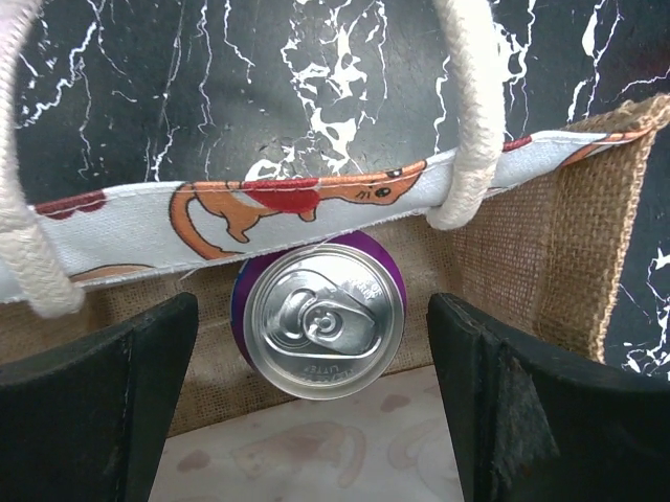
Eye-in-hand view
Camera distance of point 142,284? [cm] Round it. 24 centimeters.
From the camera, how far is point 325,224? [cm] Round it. 11 centimeters.
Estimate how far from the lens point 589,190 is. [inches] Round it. 4 inches.
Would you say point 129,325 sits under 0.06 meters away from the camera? No.
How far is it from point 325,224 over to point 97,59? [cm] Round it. 20 centimeters.
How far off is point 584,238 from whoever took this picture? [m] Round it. 0.11 meters.
